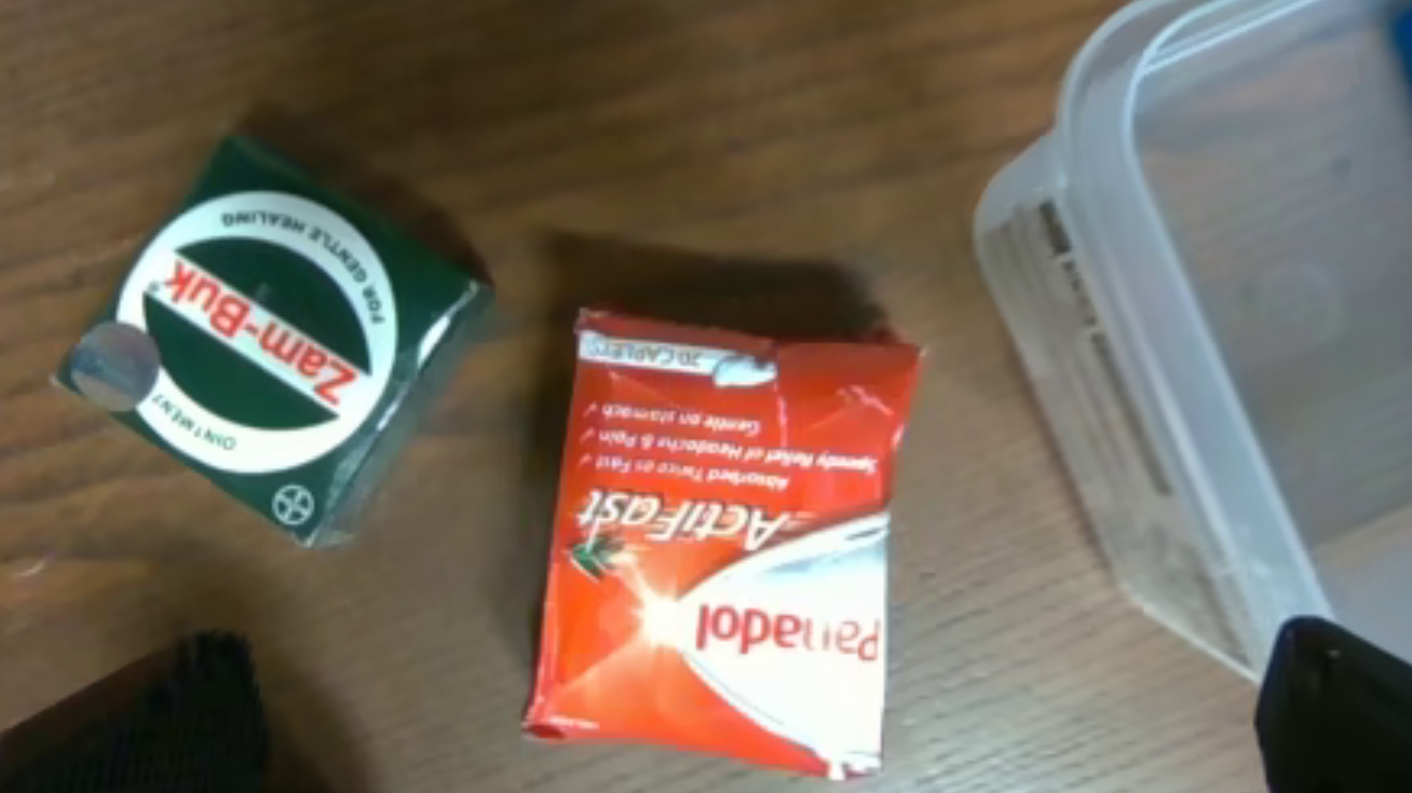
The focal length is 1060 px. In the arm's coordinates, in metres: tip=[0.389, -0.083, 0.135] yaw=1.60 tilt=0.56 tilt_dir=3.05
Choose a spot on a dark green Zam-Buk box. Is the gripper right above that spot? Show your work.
Dark green Zam-Buk box: at (280, 335)
Going straight down, the gripper lands at: (690, 540)
Gap right in the image ≈ -0.081 m
Gap up in the image ≈ 0.039 m
Image right, in the arm's axes = (cos(yaw), sin(yaw)) = (cos(1.60), sin(1.60)) = (-0.029, 1.000)
Image up, in the arm's axes = (-sin(yaw), cos(yaw)) = (-1.000, -0.029)
Move = gap right × image right + gap up × image up = -0.081 × (-0.029, 1.000) + 0.039 × (-1.000, -0.029) = (-0.037, -0.082) m
New position = tip + move = (0.389, -0.083) + (-0.037, -0.082) = (0.352, -0.165) m
Length of the move = √((-0.037)² + (-0.082)²) = 0.090 m
Lined up (within 0.02 m)? 0.090 ≥ 0.02, so no
